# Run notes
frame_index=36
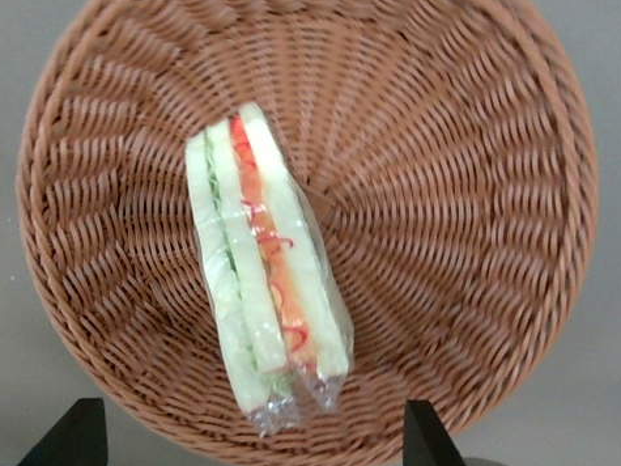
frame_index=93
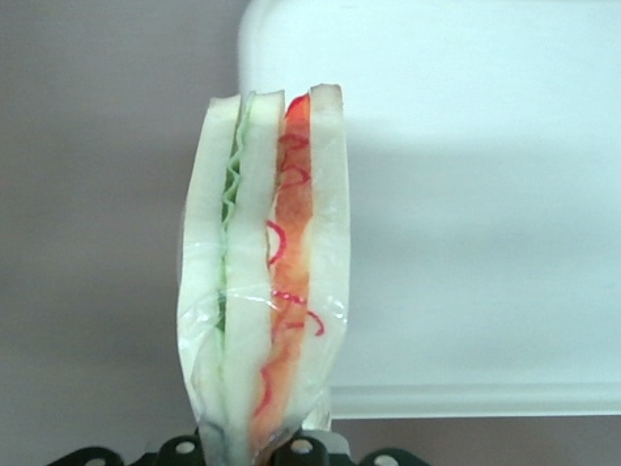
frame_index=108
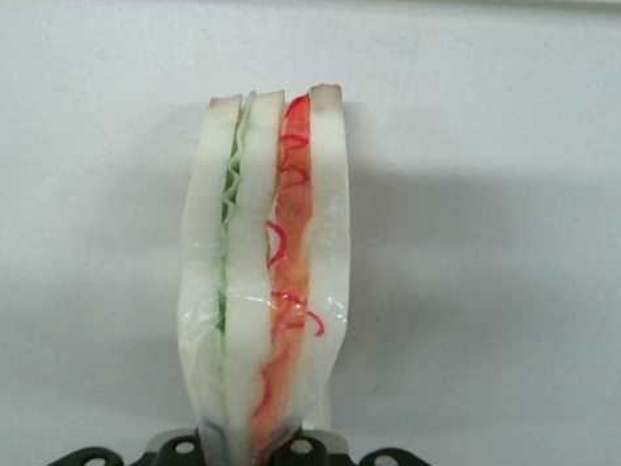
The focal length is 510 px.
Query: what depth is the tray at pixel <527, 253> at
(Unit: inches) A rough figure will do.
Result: 9 inches
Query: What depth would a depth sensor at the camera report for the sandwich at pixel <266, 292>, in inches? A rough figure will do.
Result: 5 inches
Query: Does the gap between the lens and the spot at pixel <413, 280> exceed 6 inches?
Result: yes
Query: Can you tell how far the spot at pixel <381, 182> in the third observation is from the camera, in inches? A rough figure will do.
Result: 8 inches
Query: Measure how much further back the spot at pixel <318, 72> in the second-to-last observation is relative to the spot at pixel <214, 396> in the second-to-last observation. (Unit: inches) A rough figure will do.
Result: 6 inches
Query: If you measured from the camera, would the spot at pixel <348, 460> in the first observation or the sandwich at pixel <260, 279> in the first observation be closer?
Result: the sandwich at pixel <260, 279> in the first observation
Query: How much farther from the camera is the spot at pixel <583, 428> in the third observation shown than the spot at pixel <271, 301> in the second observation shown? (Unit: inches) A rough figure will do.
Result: 5 inches
